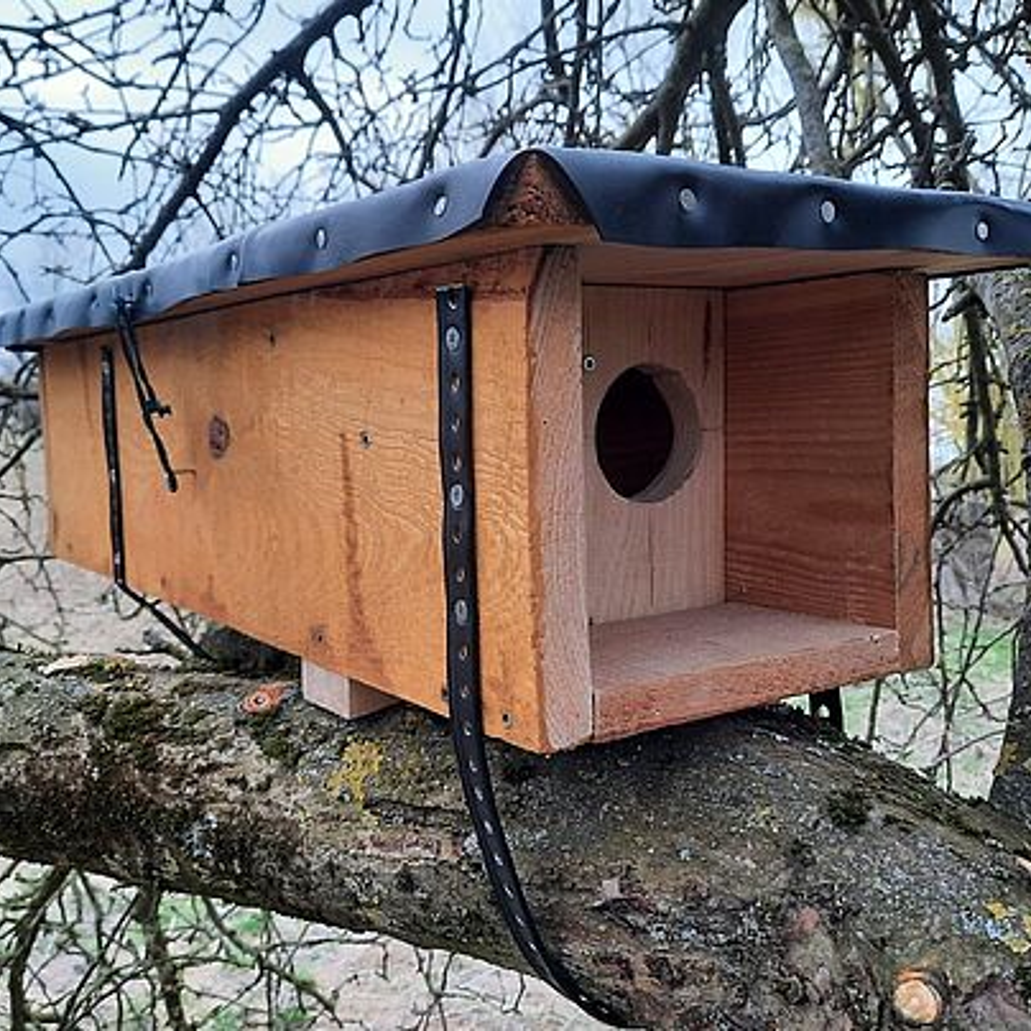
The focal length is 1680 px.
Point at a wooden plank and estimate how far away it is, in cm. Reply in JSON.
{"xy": [327, 483], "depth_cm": 111.9}
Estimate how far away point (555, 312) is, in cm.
91.5
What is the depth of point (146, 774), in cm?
113.8
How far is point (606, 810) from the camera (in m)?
1.000
